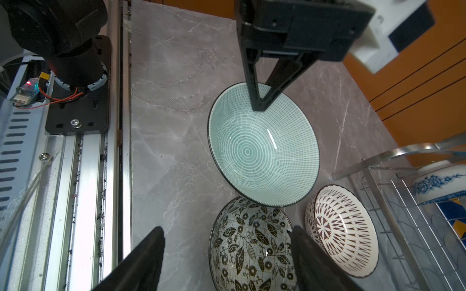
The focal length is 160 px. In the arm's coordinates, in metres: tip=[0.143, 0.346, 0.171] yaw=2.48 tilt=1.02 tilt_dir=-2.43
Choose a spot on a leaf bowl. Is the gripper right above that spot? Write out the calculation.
Leaf bowl: pixel (252, 249)
Going straight down, the gripper lands at: (193, 240)
Offset right in the picture ≈ 0.084 m
Offset up in the picture ≈ -0.010 m
Picture right, in the arm's axes = (cos(yaw), sin(yaw)) = (cos(2.48), sin(2.48)) = (-0.789, 0.614)
Picture up, in the arm's axes = (-sin(yaw), cos(yaw)) = (-0.614, -0.789)
Move = offset right * picture right + offset up * picture up = 0.084 * (-0.789, 0.614) + (-0.010) * (-0.614, -0.789) = (-0.060, 0.059) m
New position = tip + move = (0.143, 0.346) + (-0.060, 0.059) = (0.083, 0.405) m
Length of the move = sqrt((-0.060)^2 + 0.059^2) = 0.084 m
Lined up (within 0.02 m)? 0.084 >= 0.02, so no
